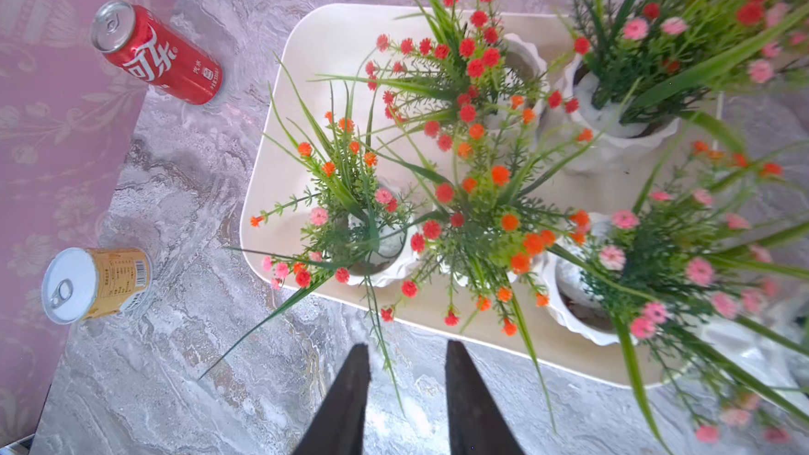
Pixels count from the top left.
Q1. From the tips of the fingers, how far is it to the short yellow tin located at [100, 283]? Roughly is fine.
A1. Around 0.40 m.

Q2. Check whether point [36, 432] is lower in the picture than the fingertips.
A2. Yes.

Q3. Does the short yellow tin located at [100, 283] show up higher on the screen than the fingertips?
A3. Yes.

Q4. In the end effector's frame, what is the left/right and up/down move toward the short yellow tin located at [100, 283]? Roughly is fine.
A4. 0.33 m left, then 0.15 m down.

